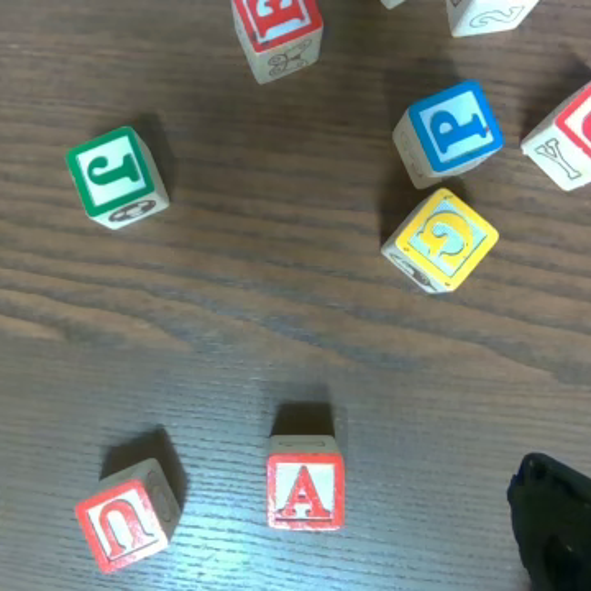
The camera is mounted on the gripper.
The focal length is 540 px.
Input: Numbering them 1 and 2 from the right in this photo, which gets number 1, the umbrella-marked cube near (448, 133) or the block near (114, 169)?
Output: the umbrella-marked cube
Input: If the umbrella-marked cube near (448, 133) were spun around to face directly away from the block near (114, 169), which side of the picture would it be facing, right or left?
Output: right
